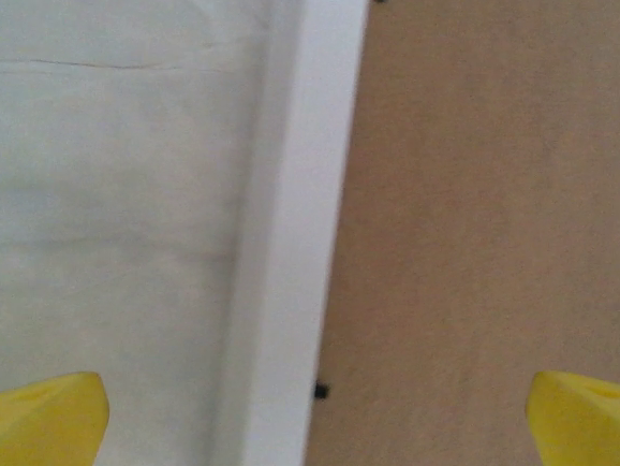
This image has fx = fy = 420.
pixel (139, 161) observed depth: 4 in.
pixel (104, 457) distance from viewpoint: 5 in.
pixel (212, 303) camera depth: 5 in.
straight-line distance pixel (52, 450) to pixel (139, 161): 3 in.
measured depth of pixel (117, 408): 5 in.
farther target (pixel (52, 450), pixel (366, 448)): Pixel (366, 448).
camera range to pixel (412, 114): 6 in.
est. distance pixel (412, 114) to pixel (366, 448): 5 in.
